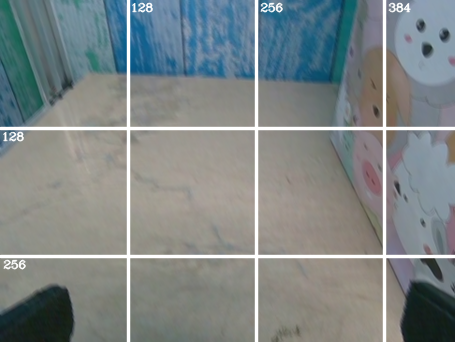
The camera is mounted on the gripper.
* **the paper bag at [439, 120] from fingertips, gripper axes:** 0.096 metres to the right; 0.019 metres up; 0.096 metres forward
